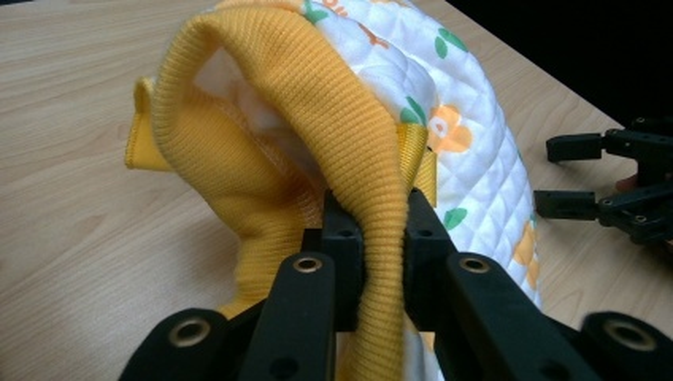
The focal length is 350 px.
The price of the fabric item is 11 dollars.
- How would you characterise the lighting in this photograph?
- The lighting is rather dim, although the main objects remain clearly visible.
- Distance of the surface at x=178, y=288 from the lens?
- 19.4 centimeters
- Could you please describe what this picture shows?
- A black robotic gripper is holding the yellow ribbed edge of a white quilted fabric item with a floral pattern above a wood-grain surface, while another black gripper is visible at the right.
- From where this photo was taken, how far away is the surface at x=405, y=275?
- 8.0 centimeters
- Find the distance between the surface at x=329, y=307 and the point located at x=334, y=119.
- 4.4 centimeters
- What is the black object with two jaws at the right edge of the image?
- It appears to be another robotic gripper.
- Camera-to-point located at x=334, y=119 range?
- 8.4 centimeters
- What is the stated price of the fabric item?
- 11 dollars
